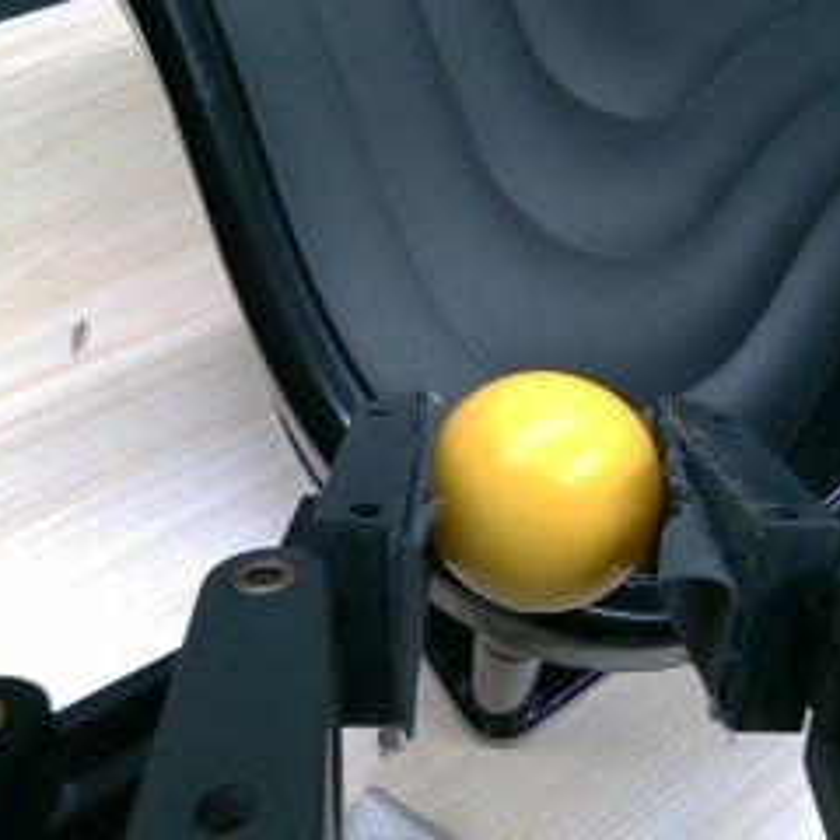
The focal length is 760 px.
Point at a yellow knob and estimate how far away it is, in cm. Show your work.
Location: (544, 484)
Edge pixels: (547, 372), (547, 610)
Size in the image = 610 − 372 = 238 px
Real size ≈ 3.0 cm
Distance = focal length × real size / size in the image = 760 × 3.0 / 238 = 9.6 cm
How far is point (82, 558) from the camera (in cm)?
23.4
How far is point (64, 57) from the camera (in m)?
0.367
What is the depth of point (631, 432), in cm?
9.6
